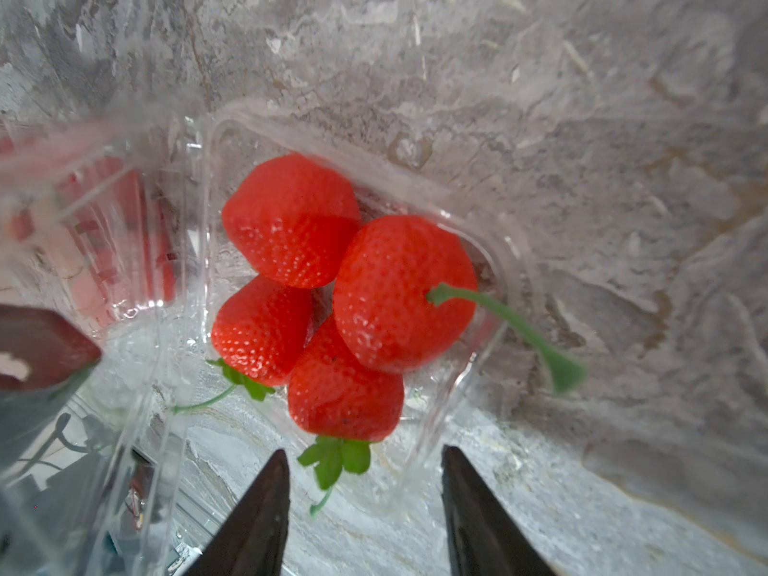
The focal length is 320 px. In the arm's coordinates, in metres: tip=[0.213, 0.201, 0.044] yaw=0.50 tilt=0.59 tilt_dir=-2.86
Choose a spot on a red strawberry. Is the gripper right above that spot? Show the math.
Red strawberry: pixel (290, 214)
Going straight down, the gripper lands at: (396, 434)
Offset right in the picture: about -0.030 m
Offset up in the picture: about 0.066 m
Picture right, in the arm's axes = (cos(yaw), sin(yaw)) = (cos(0.50), sin(0.50)) = (0.878, 0.479)
Picture up, in the arm's axes = (-sin(yaw), cos(yaw)) = (-0.479, 0.878)
Move = offset right * picture right + offset up * picture up = -0.030 * (0.878, 0.479) + 0.066 * (-0.479, 0.878) = (-0.058, 0.044) m
Target = tip + move = (0.213, 0.201) + (-0.058, 0.044) = (0.155, 0.245) m
Distance to move = sqrt((-0.058)^2 + 0.044^2) = 0.073 m
Lined up (within 0.02 m)? 0.073 >= 0.02, so no
